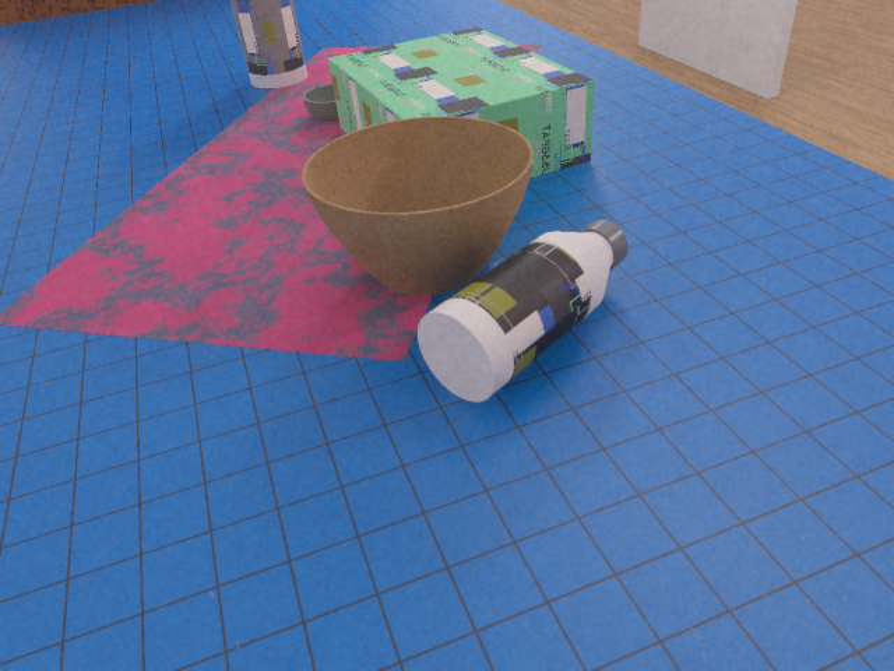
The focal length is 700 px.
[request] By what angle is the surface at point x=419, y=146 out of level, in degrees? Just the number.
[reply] 72
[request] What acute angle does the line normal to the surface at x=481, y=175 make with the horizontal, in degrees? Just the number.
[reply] 24
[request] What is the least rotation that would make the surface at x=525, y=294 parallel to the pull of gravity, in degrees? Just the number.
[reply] 57
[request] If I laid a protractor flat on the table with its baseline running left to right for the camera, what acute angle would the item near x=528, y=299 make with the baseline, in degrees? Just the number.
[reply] 47
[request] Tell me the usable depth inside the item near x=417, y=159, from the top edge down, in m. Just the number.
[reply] 0.072
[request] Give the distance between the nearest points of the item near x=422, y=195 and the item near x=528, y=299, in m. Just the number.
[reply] 0.020
